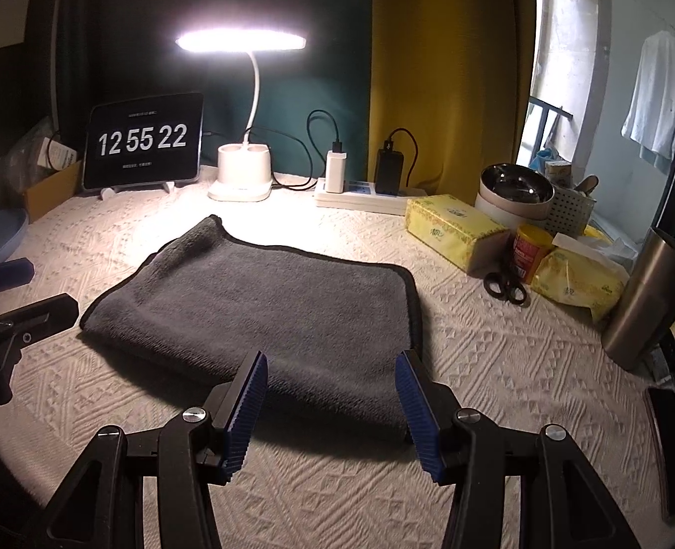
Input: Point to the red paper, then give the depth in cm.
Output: Not found.
Input: What depth does the camera see the point at (434, 32) at, in cm? Digits only.
Output: 35.0
